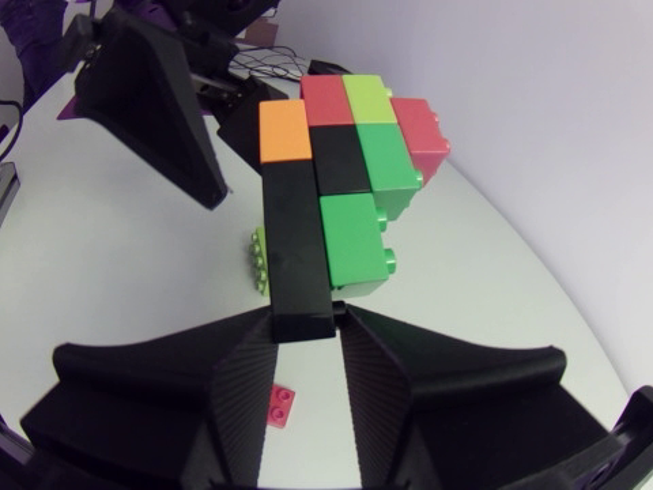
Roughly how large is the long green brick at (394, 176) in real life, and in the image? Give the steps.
Physical size ≈ 4.1 cm
Edge pixels: (382, 124), (403, 210)
Apparent size = √((403 − 382)² + (210 − 124)²) = 89 px
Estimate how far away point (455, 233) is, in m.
0.471
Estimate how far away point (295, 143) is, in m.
0.131
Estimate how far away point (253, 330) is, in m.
0.082
